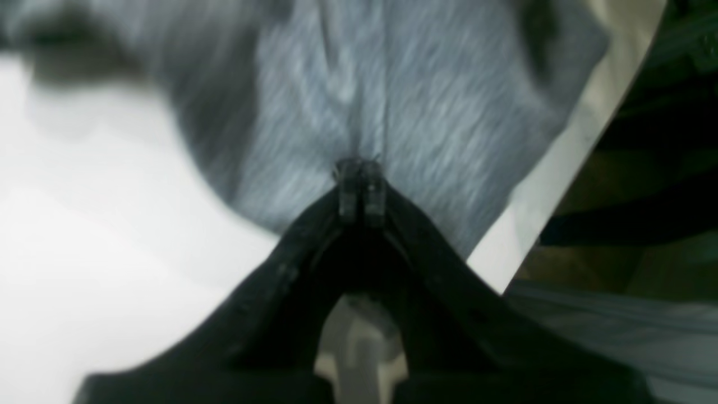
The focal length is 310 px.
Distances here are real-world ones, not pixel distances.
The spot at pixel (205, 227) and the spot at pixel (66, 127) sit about 49 mm from each other.
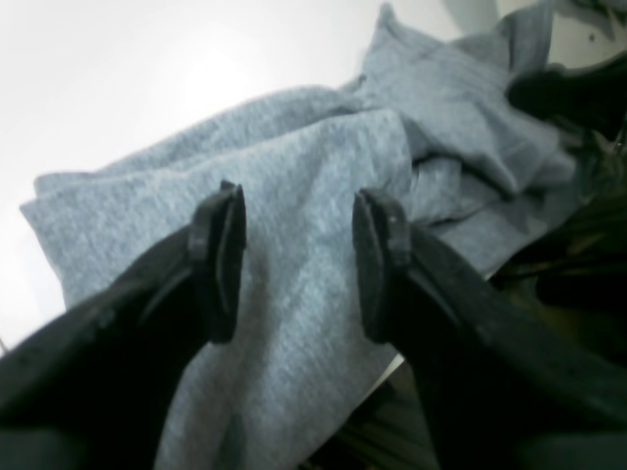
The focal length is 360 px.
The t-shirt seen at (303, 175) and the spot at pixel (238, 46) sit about 131 mm from each other.
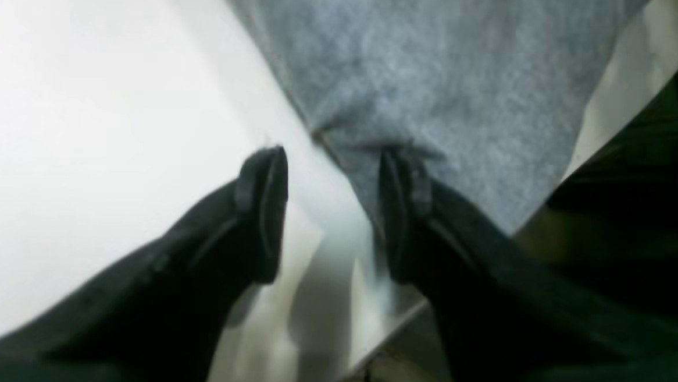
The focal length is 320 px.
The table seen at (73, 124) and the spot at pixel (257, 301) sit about 71 mm from each other.
